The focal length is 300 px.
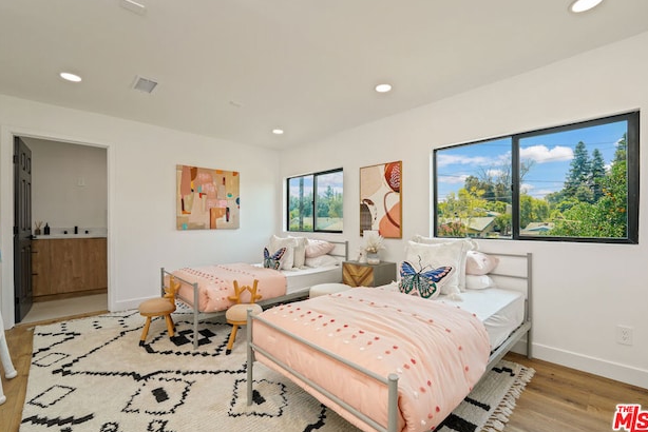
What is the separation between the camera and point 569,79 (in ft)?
8.14

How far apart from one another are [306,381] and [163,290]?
110 inches

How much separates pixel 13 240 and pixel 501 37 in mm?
5235

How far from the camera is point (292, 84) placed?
2.98m

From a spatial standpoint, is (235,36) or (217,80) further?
(217,80)

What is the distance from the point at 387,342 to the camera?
4.84ft

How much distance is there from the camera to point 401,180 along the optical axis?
3660 millimetres

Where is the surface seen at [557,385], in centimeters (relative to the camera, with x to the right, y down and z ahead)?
(175, 127, 222)

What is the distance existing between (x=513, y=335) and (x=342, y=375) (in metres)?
1.74

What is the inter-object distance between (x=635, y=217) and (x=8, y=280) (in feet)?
19.7

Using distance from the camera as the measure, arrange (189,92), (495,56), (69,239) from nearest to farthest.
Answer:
(495,56), (189,92), (69,239)

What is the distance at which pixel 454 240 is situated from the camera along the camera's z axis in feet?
9.20

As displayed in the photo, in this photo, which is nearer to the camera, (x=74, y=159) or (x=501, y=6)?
(x=501, y=6)

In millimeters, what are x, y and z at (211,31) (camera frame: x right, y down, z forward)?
(-800, -1320, 2127)

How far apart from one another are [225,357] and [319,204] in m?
2.83

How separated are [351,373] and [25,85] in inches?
161

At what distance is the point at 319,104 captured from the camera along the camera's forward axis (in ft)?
11.4

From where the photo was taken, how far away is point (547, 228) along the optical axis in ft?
8.76

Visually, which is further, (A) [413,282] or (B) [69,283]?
(B) [69,283]

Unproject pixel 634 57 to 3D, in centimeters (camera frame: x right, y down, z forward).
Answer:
(232, -119, 220)

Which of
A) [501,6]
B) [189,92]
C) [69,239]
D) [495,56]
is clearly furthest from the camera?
[69,239]

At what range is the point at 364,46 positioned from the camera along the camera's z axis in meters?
2.33

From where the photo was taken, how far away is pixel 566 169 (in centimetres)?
260
